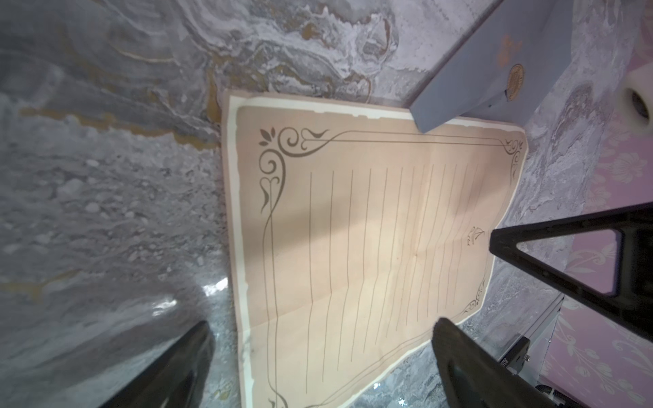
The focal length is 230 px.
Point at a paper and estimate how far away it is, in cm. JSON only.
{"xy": [366, 207], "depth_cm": 13.3}
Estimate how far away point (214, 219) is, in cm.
9.4
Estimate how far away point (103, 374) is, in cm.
8.6
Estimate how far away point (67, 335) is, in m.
0.078
